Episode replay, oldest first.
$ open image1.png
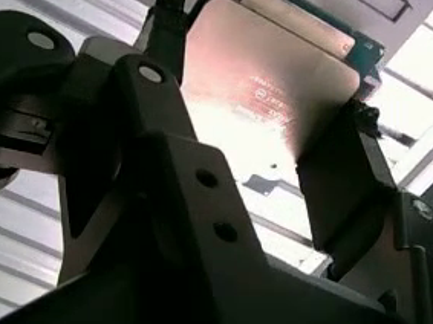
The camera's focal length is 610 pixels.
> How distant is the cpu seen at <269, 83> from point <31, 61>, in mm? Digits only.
62
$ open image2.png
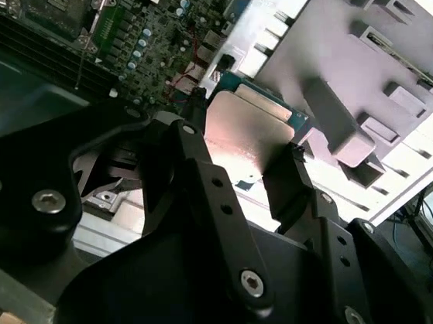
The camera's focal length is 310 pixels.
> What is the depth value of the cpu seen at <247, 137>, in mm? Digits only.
148
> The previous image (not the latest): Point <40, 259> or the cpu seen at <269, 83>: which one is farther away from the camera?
point <40, 259>
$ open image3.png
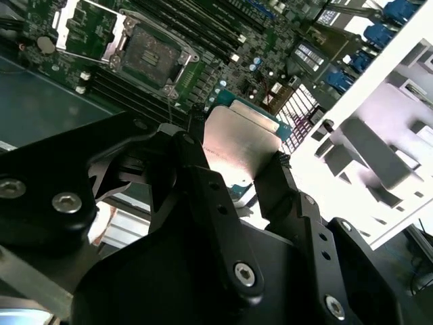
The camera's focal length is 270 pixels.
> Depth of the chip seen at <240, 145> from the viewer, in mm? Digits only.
148
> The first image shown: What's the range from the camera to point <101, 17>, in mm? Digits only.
386
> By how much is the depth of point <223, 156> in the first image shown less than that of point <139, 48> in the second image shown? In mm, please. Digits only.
238
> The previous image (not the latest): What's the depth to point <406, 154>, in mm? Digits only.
430
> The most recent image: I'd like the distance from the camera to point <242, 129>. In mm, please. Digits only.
144
